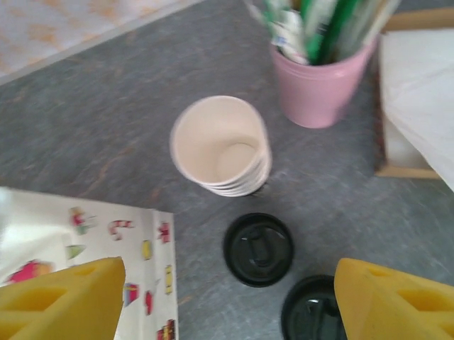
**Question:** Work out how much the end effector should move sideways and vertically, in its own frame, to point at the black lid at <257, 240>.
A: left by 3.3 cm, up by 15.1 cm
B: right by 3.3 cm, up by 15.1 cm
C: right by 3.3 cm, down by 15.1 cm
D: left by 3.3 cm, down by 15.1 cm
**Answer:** C

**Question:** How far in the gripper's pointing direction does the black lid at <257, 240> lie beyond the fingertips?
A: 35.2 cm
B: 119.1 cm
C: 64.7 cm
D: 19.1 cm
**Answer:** D

